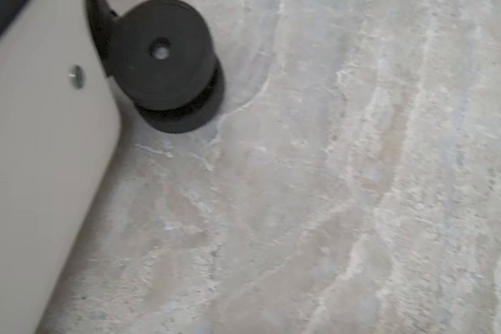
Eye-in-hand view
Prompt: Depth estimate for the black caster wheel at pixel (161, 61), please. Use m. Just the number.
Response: 0.237

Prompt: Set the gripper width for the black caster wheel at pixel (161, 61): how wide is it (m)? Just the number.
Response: 0.053

